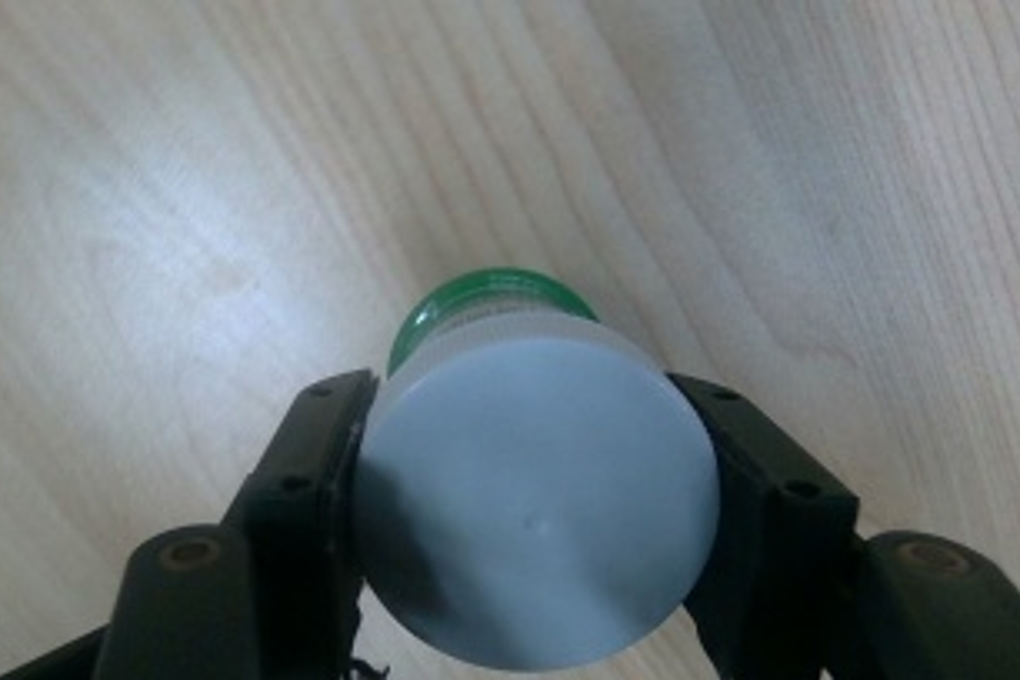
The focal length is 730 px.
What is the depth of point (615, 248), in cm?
15.7
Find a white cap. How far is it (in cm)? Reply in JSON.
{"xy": [538, 471], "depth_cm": 7.7}
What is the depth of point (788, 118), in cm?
15.0
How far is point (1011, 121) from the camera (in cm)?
15.0
